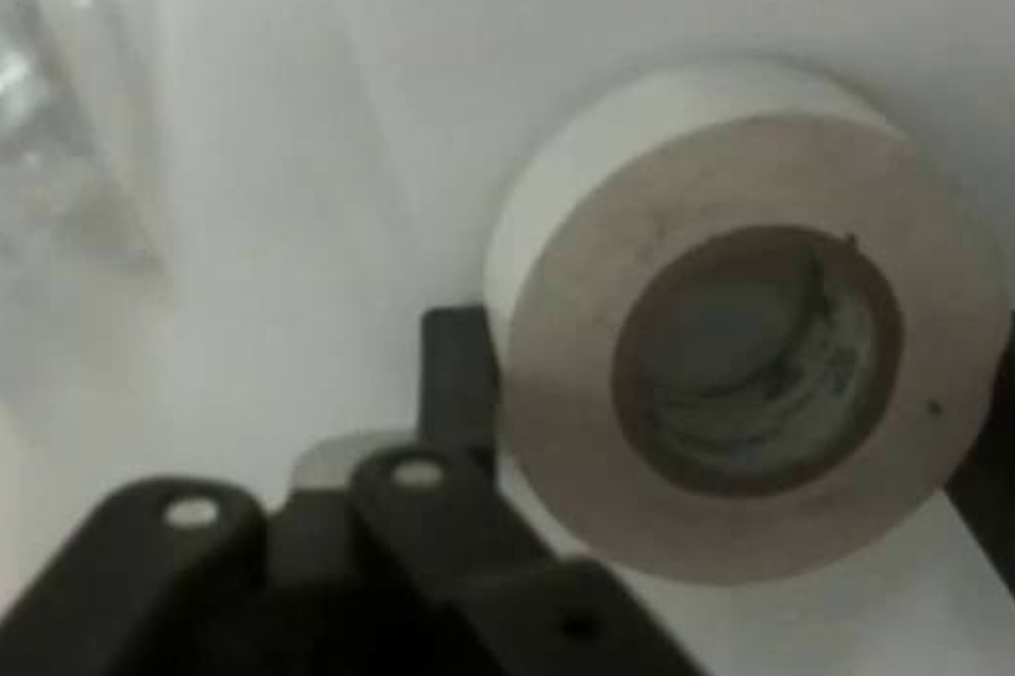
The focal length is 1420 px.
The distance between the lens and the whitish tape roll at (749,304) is 16.8 cm.
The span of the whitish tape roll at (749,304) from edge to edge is 5.4 cm.
